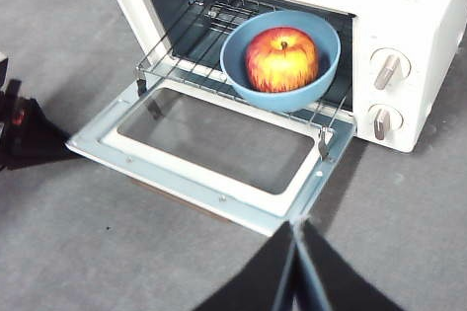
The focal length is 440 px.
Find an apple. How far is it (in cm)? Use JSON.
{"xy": [282, 58], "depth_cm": 42.2}
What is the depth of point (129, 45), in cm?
67.8
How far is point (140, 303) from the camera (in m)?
0.45
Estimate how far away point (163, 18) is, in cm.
53.8
